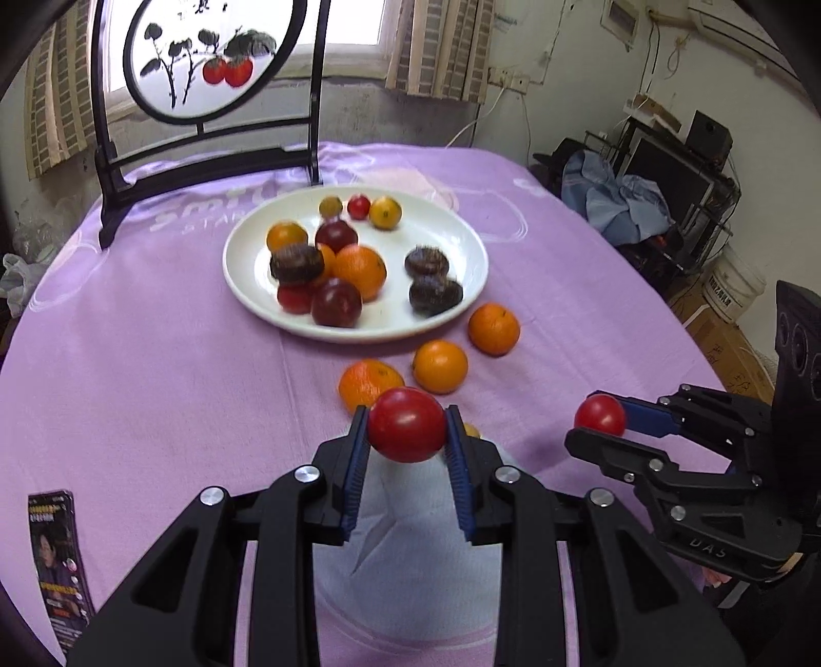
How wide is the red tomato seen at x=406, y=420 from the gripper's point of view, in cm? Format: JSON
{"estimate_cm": 2.8}
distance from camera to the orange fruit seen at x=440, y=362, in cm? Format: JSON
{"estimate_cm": 21.2}
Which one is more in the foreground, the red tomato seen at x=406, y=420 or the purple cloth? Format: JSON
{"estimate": "red tomato"}
